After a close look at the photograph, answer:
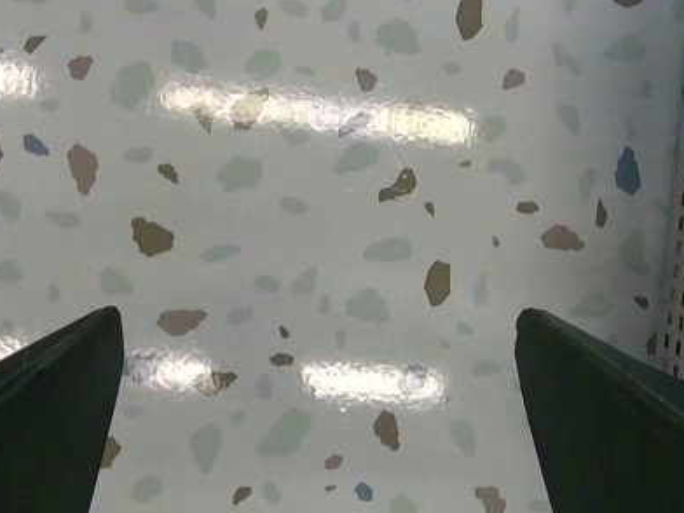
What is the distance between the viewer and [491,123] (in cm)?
30.8

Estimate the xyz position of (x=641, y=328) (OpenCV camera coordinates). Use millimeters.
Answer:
(142, 34, 330)

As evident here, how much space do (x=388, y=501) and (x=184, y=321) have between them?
126 millimetres

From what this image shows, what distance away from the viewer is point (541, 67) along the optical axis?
309 millimetres

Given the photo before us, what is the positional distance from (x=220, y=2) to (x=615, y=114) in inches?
7.24

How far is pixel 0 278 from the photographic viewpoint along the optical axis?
0.28m

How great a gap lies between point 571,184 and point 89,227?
21.5 centimetres

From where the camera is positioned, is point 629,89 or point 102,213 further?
point 629,89

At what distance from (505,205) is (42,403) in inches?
9.61

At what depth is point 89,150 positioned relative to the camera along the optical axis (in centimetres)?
28.5

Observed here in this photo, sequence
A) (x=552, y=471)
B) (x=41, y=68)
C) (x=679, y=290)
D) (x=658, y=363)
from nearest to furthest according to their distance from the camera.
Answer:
1. (x=552, y=471)
2. (x=41, y=68)
3. (x=679, y=290)
4. (x=658, y=363)

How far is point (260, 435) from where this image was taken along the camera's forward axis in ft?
1.01

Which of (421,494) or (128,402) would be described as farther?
(421,494)

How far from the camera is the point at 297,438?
311 millimetres

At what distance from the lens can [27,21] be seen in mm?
276

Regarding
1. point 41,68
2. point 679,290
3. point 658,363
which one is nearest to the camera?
point 41,68

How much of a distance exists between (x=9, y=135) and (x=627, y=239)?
278 mm

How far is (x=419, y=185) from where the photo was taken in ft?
1.01

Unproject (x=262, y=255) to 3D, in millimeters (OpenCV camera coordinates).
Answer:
(-35, 0, 300)

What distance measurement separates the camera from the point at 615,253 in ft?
1.06

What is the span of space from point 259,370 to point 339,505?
0.07 m

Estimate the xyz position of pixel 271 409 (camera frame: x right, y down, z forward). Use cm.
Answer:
(-3.2, 6.8, 30.8)

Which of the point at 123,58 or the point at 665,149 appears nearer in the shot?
the point at 123,58
